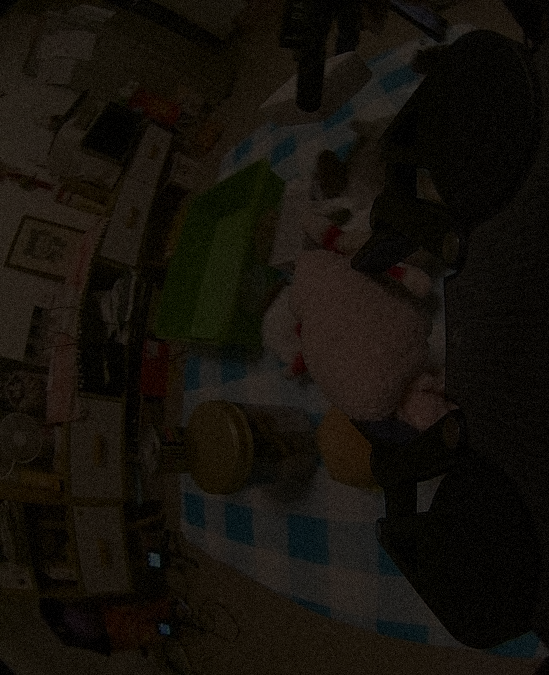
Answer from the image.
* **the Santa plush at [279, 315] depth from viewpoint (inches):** 12.1
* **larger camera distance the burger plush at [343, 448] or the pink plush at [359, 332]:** burger plush
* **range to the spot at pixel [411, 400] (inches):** 4.6
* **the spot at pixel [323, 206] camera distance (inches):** 11.2
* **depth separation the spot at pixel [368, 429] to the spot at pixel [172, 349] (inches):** 42.4
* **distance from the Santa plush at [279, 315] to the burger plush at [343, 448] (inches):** 6.0
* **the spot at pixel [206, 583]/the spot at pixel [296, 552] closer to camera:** spot at pixel [296, 552]
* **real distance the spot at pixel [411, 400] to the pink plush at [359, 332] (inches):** 1.4
